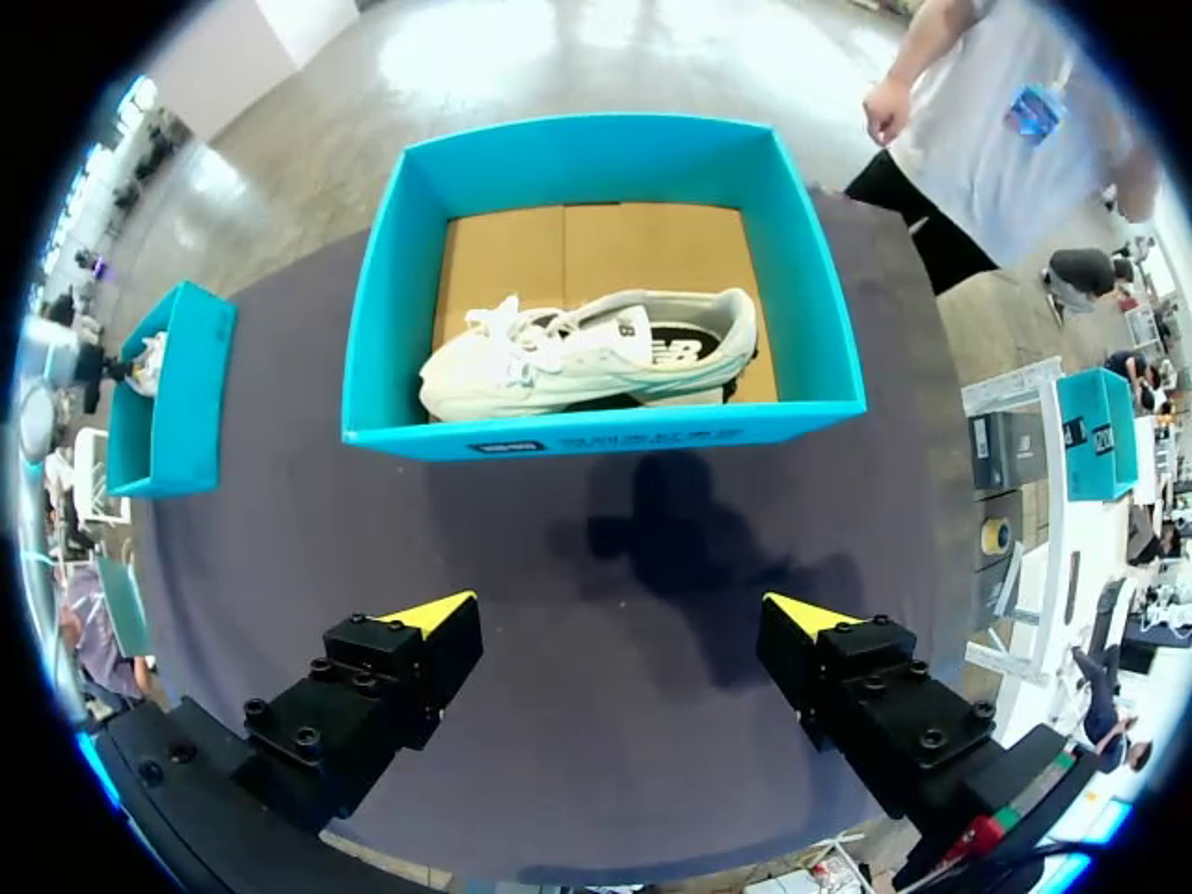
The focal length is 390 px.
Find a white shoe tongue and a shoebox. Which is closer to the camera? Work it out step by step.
White shoe tongue: at (623, 334), depth: about 27.8 cm
Shoebox: at (561, 213), depth: about 38.4 cm
Depths: 27.8 < 38.4
Closer: white shoe tongue
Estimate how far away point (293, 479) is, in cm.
35.3
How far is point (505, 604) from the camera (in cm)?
35.1
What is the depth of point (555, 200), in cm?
37.6
